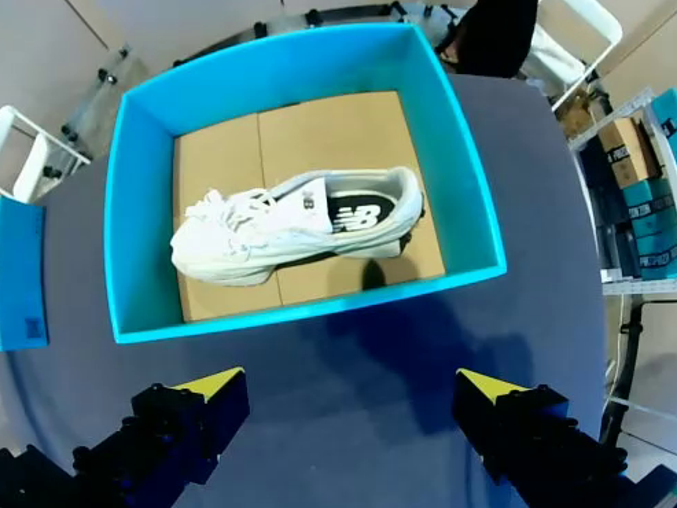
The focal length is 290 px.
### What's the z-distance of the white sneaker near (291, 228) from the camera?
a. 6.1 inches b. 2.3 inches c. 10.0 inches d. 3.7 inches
c

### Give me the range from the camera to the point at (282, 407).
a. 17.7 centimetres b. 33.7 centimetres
b

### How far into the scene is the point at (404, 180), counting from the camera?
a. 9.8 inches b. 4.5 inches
a

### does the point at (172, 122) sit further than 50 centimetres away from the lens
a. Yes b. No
b

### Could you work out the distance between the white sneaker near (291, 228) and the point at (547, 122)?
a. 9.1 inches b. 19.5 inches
b

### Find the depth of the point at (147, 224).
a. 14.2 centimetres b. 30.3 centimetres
b

